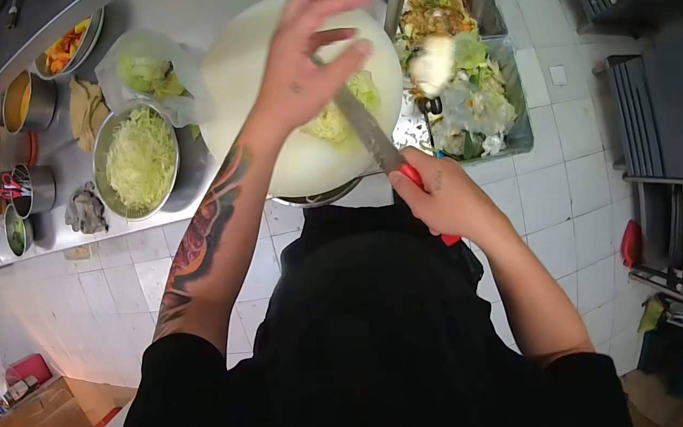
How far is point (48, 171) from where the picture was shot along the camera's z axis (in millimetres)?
678

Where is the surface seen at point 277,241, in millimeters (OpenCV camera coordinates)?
(-283, 128, 1462)

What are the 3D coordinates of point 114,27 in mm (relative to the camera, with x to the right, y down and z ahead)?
(-614, -474, 630)

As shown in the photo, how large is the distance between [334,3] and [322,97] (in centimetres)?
8.9

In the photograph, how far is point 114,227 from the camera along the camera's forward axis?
0.714 m

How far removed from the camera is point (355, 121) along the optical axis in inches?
17.35

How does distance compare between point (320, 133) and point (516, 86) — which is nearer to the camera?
point (320, 133)

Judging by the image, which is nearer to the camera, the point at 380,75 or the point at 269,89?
the point at 269,89

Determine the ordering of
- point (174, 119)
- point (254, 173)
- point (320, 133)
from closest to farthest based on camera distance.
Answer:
1. point (254, 173)
2. point (320, 133)
3. point (174, 119)

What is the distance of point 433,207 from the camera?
36.4 centimetres

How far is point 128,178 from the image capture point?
59.5 centimetres

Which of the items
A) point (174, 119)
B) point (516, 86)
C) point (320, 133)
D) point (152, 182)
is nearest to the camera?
point (320, 133)

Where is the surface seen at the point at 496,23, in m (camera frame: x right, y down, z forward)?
(0.447, -0.540, 0.770)

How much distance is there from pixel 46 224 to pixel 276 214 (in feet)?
3.251

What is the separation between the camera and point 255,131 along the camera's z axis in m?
0.315

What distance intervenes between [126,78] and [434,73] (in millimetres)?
610

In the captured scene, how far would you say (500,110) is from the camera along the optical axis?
0.817 metres

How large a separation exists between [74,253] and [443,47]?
5.885ft

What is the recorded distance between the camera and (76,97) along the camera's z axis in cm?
65.0

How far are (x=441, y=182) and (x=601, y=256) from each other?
1.672m

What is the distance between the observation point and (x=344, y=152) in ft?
1.733

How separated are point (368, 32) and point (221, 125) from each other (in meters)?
0.294

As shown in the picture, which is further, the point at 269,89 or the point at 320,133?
the point at 320,133
